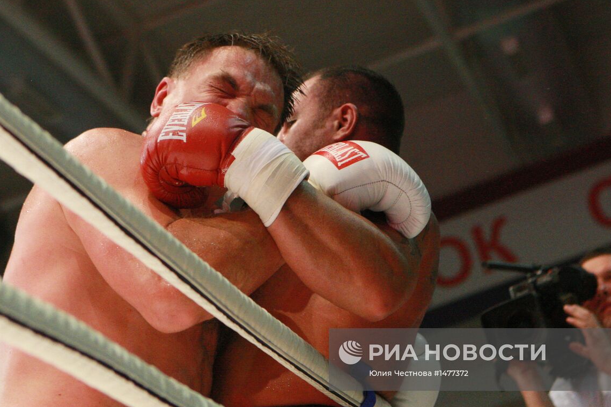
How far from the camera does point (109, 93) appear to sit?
4.35 m

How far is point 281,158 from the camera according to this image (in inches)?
38.9

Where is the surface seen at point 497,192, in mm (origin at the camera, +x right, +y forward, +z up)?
(1226, 4575, 72)

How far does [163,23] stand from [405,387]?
379 centimetres

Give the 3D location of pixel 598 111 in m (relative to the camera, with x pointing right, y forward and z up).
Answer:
(2.11, 5.13, 0.66)

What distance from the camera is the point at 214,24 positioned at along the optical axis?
185 inches

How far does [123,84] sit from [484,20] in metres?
2.23

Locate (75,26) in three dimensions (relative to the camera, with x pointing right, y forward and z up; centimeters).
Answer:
(-131, 417, 101)

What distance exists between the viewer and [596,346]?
80.3 inches

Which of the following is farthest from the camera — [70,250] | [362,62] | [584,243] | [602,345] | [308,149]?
[362,62]

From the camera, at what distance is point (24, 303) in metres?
0.52

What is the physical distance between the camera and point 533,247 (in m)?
4.37

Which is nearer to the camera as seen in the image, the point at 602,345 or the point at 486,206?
the point at 602,345

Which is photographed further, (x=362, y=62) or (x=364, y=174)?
(x=362, y=62)

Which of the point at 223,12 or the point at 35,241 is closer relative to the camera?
the point at 35,241

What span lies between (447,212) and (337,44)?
1.41 meters

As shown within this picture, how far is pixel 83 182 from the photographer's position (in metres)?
0.62

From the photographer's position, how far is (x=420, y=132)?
556cm

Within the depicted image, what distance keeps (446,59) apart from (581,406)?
3467 millimetres

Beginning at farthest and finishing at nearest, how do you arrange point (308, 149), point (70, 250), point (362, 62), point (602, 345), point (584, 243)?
point (362, 62) → point (584, 243) → point (602, 345) → point (308, 149) → point (70, 250)

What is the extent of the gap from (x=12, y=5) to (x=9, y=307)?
3544 mm

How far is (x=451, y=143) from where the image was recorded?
5494 millimetres

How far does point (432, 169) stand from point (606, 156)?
143 centimetres
